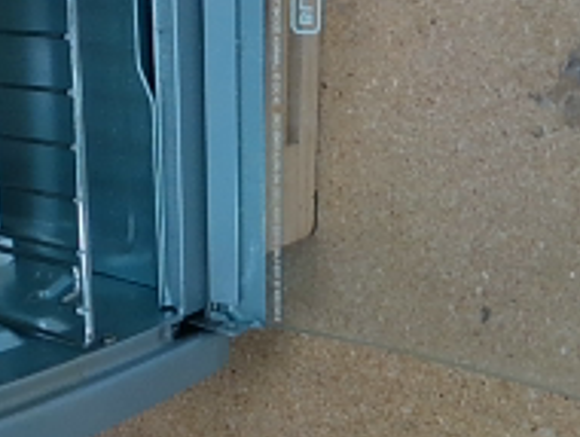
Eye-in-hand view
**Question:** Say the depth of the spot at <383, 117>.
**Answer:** The spot at <383, 117> sits about 38.5 cm away.

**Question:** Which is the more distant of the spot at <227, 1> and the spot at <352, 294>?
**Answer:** The spot at <352, 294> is further away.

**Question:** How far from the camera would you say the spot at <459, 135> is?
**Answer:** Somewhere near 36.7 cm.

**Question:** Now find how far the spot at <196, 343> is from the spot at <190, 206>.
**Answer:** My estimate is 5.3 cm.

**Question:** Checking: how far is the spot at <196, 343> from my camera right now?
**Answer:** Estimated at 35.6 cm.

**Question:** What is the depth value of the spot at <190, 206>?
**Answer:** The depth is 34.9 cm.

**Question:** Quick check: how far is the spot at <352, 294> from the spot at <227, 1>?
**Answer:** Straight line: 14.8 cm.

